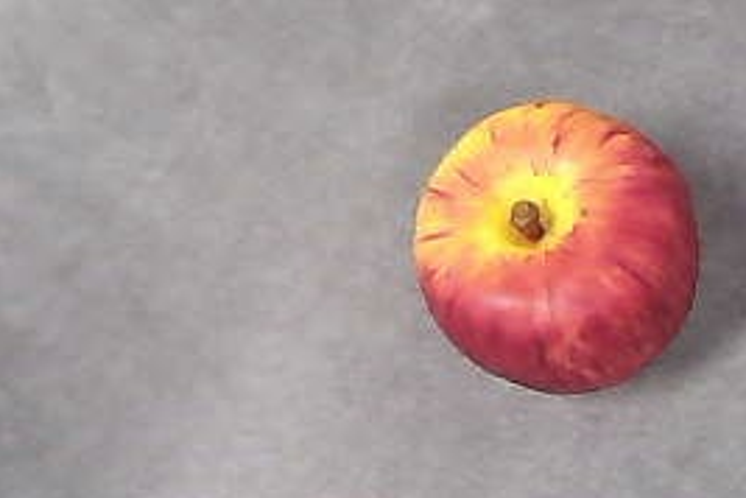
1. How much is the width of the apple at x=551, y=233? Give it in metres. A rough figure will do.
Roughly 0.07 metres.
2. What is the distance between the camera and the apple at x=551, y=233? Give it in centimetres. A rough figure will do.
31 centimetres from the camera.
